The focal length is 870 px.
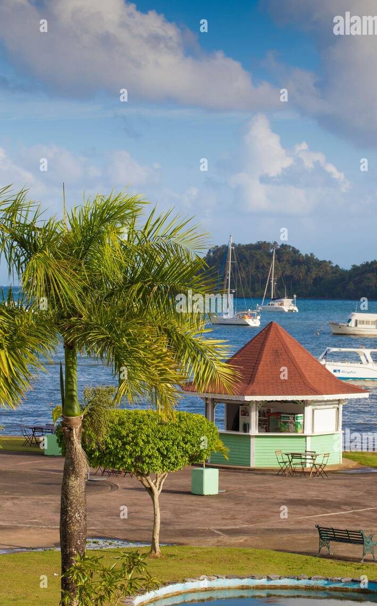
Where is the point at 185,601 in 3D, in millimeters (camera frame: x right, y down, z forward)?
(-72, 6099, 17547)

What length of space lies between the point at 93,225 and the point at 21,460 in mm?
22970

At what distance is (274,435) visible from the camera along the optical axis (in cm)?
3380

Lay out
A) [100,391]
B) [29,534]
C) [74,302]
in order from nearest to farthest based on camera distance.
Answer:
[74,302] < [100,391] < [29,534]

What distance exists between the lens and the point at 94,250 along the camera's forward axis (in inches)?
541

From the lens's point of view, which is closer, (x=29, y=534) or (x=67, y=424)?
(x=67, y=424)

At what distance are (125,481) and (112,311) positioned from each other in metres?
18.8

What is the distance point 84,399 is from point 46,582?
382 centimetres

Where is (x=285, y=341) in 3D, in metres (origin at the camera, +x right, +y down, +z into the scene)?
(4.16, 1.64, 37.12)

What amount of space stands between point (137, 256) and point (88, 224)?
3.05ft

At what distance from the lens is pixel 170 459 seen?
19.0m

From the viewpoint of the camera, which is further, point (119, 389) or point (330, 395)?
point (330, 395)

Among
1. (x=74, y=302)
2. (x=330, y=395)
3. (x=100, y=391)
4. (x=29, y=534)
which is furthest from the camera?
(x=330, y=395)

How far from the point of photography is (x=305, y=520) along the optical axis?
2452 cm

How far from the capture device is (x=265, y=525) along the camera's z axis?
78.3 feet

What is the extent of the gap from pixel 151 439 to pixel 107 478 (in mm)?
12940

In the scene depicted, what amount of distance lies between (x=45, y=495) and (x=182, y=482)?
5.35 m

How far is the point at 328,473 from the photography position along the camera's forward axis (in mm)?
32974

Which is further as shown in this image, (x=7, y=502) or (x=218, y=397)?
(x=218, y=397)

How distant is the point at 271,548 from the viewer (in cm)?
2145

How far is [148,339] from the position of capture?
13448 mm

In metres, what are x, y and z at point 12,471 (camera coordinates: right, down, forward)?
(-6.44, 6.17, 31.72)

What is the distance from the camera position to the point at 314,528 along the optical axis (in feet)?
77.6
